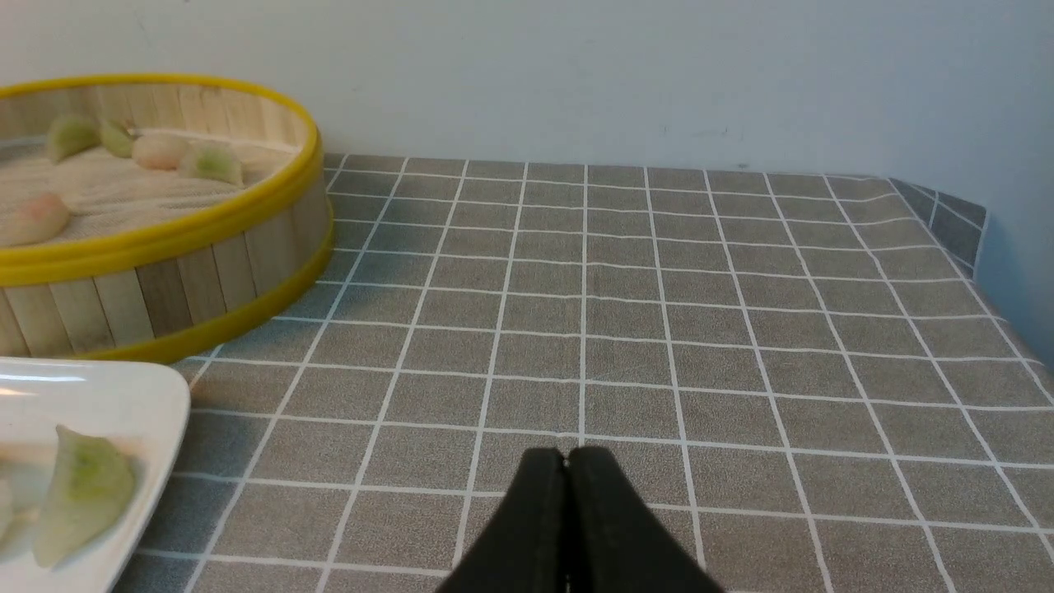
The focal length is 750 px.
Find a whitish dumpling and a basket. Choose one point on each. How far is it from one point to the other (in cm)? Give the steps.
Whitish dumpling: at (93, 480), depth ≈ 27.8 cm
Basket: at (148, 293), depth ≈ 34.9 cm
Gap in the image plane ≈ 7.3 cm
Depth gap = 34.9 - 27.8 = 7.1 cm
Total distance = sqrt(gap in the image plane^2 + depth gap^2) = sqrt(7.3^2 + 7.1^2) = 10.2 cm
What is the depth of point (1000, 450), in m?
0.343
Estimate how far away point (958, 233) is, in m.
0.553
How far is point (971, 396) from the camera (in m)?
0.375
